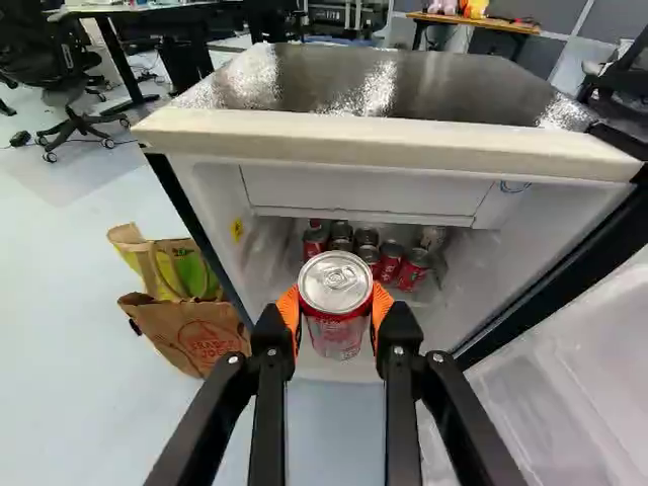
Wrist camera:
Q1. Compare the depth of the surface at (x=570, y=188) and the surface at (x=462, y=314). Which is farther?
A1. surface at (x=462, y=314)

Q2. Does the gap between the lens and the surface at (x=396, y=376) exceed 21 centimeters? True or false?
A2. False

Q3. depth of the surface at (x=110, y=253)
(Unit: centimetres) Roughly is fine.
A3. 115

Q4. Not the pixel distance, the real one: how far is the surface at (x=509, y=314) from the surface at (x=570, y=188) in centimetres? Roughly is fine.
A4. 18

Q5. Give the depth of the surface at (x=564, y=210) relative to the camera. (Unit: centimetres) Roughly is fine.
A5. 26

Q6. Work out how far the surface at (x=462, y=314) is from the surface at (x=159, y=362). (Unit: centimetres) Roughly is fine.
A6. 97

